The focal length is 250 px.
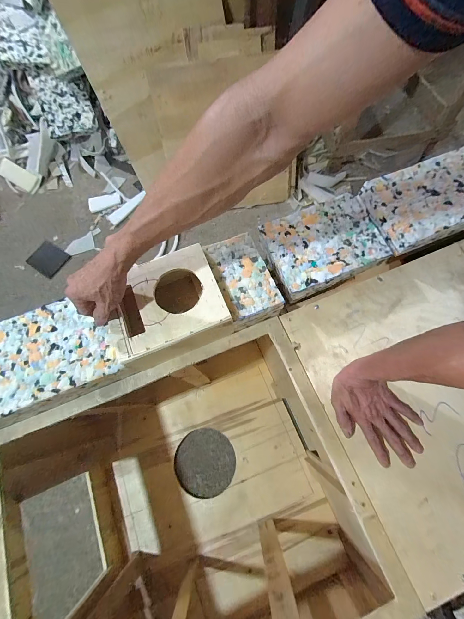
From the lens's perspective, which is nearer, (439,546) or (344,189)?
(439,546)

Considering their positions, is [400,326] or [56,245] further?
[56,245]

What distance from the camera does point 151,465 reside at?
85.8 cm

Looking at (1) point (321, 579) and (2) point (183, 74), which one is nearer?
(1) point (321, 579)

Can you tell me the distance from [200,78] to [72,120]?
76.2 centimetres

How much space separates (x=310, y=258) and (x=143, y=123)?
3.338 ft

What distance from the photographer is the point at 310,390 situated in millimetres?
483

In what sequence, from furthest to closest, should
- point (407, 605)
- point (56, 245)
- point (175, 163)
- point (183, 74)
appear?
1. point (56, 245)
2. point (183, 74)
3. point (407, 605)
4. point (175, 163)

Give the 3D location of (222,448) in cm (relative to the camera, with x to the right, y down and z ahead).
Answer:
(-3.2, 48.2, 87.0)

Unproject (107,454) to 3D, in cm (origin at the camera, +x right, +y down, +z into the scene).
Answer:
(-41.2, 48.1, 83.6)

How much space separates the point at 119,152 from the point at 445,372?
168.9cm

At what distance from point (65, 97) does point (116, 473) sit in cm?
173.2

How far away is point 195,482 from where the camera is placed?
847mm

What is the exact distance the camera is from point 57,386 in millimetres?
434

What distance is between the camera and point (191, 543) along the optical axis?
2.596 feet

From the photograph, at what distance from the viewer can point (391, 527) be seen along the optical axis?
407 millimetres

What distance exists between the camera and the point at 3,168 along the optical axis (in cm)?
140.7

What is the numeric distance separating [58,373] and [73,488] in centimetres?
66.6

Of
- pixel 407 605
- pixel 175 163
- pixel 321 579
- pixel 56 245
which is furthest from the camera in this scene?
pixel 56 245

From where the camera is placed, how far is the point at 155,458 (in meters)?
0.861

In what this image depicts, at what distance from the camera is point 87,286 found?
0.370 metres

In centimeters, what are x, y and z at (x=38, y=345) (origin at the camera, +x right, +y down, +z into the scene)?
(-35.1, 6.6, 46.0)

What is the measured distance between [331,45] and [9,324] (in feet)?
1.988
